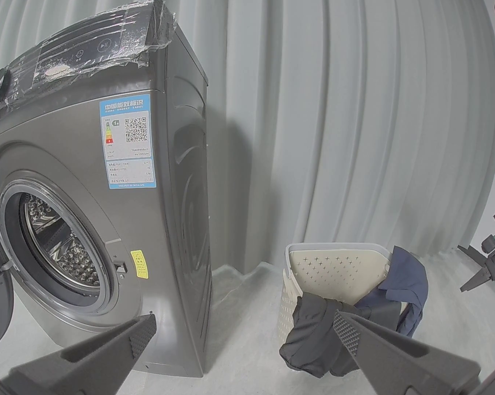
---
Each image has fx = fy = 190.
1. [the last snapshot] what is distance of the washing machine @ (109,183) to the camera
approx. 21.1 centimetres
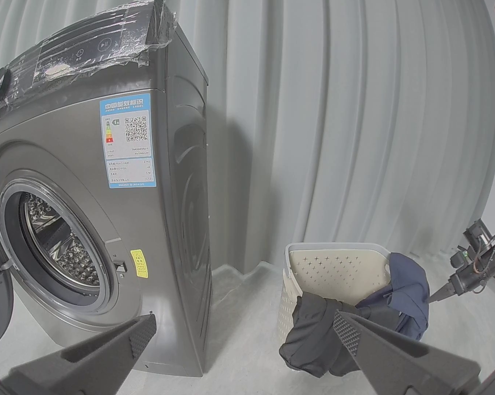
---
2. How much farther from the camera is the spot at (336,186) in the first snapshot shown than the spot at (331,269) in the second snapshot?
19.6 centimetres
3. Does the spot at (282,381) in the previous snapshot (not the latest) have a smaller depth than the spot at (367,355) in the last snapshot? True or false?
false
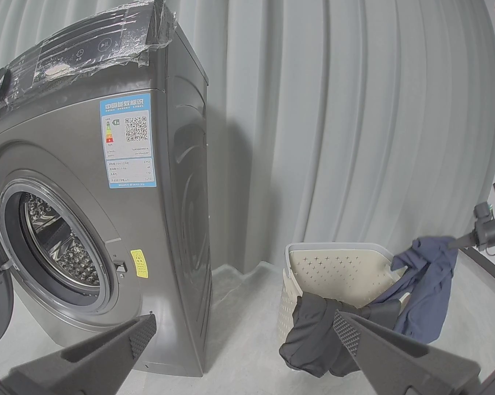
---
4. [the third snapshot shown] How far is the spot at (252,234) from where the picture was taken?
approx. 83.7 centimetres
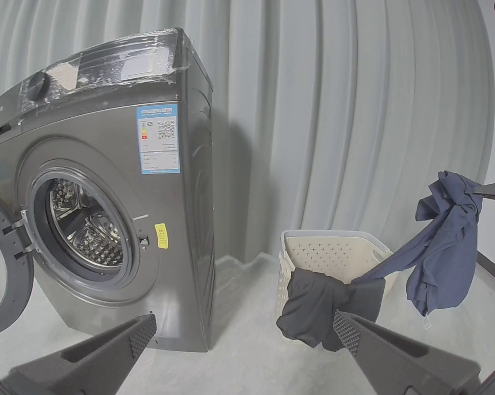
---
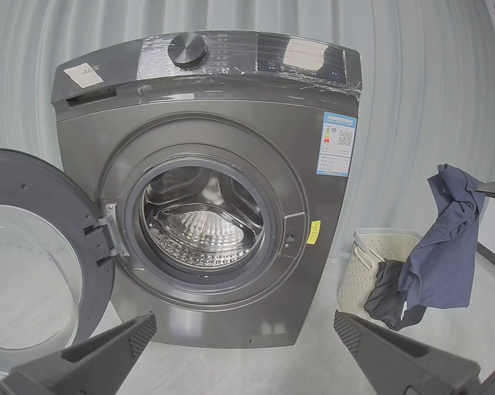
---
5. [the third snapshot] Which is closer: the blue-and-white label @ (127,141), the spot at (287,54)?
the blue-and-white label @ (127,141)
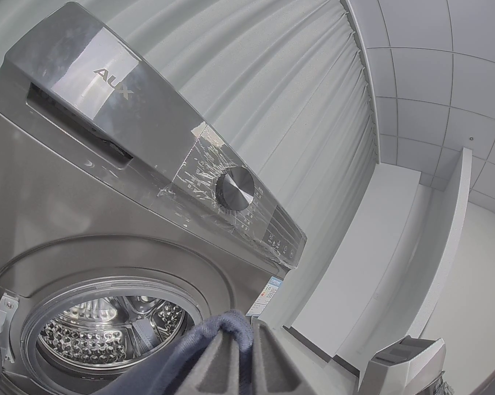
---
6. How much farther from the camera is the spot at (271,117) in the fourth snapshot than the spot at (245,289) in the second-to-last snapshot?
40.5 centimetres
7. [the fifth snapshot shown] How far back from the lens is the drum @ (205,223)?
approx. 68.2 centimetres
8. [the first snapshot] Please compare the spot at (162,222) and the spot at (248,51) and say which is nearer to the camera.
the spot at (162,222)
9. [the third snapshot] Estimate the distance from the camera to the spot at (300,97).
approx. 70.0 centimetres
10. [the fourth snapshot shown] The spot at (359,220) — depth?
approx. 99.4 centimetres
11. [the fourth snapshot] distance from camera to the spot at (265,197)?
approx. 95.3 centimetres
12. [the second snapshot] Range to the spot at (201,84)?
approx. 43.5 centimetres
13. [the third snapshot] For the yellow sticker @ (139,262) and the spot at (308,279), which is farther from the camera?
the spot at (308,279)
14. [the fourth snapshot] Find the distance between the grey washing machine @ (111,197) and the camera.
approx. 31.8 centimetres
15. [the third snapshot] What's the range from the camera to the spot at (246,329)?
approx. 61.3 centimetres
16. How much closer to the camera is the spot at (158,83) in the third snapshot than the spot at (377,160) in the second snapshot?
59.7 centimetres
